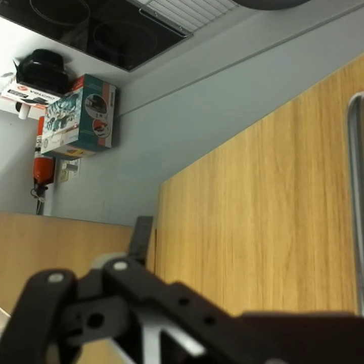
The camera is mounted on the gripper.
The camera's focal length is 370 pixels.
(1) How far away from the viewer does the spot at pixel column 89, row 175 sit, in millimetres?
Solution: The spot at pixel column 89, row 175 appears at a camera distance of 1454 mm.
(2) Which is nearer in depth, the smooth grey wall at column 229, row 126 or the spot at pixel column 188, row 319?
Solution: Depth-wise, of the smooth grey wall at column 229, row 126 and the spot at pixel column 188, row 319, the nearer is the spot at pixel column 188, row 319.
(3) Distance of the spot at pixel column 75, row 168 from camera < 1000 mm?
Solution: No.
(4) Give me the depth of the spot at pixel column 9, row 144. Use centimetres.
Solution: In this image, the depth of the spot at pixel column 9, row 144 is roughly 163 cm.
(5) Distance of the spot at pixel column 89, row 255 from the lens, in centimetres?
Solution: The spot at pixel column 89, row 255 sits 47 cm from the camera.
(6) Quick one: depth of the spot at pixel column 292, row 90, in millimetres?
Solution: The estimated depth of the spot at pixel column 292, row 90 from the camera is 852 mm.
